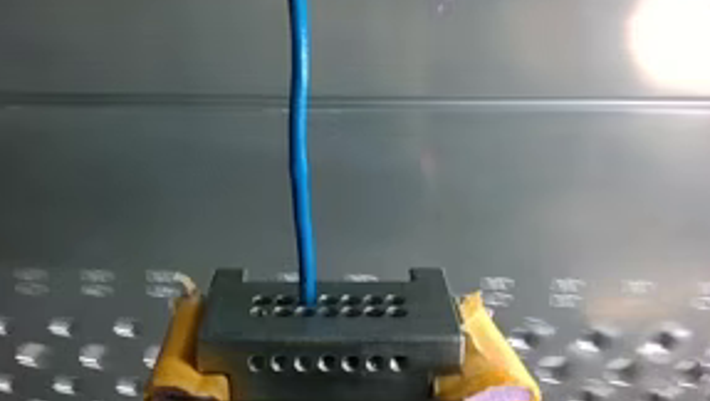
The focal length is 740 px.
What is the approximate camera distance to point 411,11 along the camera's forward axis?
20.1 centimetres

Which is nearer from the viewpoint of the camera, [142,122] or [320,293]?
[320,293]

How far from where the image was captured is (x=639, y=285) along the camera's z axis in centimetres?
22.1

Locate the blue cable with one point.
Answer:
[298,125]

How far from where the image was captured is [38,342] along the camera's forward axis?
227mm

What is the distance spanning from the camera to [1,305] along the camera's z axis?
8.80 inches

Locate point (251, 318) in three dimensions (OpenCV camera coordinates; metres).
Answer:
(-0.016, 0.019, 0.117)

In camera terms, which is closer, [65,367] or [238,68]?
[238,68]

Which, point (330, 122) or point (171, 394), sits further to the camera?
point (330, 122)

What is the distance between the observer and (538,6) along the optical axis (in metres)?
0.201

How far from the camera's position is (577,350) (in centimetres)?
22.6

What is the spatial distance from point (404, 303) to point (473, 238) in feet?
0.325

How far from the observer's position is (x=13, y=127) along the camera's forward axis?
0.688 feet

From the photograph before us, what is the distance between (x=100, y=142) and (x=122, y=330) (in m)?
0.059

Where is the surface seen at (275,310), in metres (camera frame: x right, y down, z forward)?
(-0.013, 0.018, 0.119)

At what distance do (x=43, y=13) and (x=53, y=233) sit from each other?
63 millimetres

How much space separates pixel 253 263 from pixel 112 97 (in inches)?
2.45

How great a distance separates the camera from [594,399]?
0.756ft
